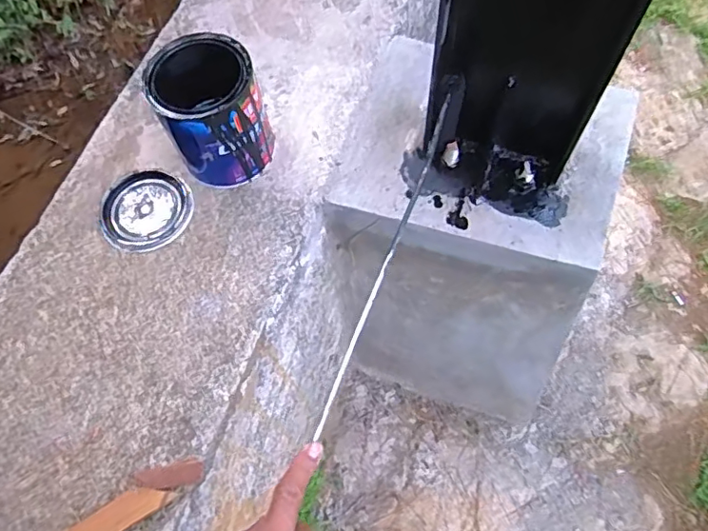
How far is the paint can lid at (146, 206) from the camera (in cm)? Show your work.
Edge pixels: (100, 209), (194, 209)
Real size ~ 10.5 cm
Apparent size = 194 - 100 = 94 px
Focal length ~ 570 px
Depth = focal length * real size / apparent size = 570 * 10.5 / 94 = 63.7 cm
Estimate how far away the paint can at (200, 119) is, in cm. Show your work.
Edge pixels: (173, 39), (254, 177)
Real size ~ 17.4 cm
Apparent size = sqrt((254 - 173)**2 + (177 - 39)**2) = 160 px
Depth = focal length * real size / apparent size = 570 * 17.4 / 160 = 62.0 cm
